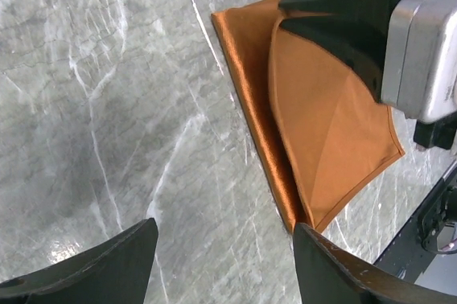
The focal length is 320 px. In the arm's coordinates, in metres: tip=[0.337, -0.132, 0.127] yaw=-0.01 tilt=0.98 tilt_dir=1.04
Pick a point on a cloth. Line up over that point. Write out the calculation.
Cloth: pixel (326, 139)
Spot straight below the gripper: (140, 204)
Offset right in the image ~ 0.217 m
Offset up in the image ~ 0.062 m
Image right, in the arm's axes = (cos(yaw), sin(yaw)) = (cos(-0.01), sin(-0.01)) = (1.000, -0.010)
Image up, in the arm's axes = (-sin(yaw), cos(yaw)) = (0.010, 1.000)
Move = offset right * image right + offset up * image up = 0.217 * (1.000, -0.010) + 0.062 * (0.010, 1.000) = (0.218, 0.060) m
Target = tip + move = (0.337, -0.132) + (0.218, 0.060) = (0.555, -0.072) m
Distance to move = sqrt(0.218**2 + 0.060**2) = 0.226 m
Lined up to begin with (within 0.02 m)? 0.226 >= 0.02, so no
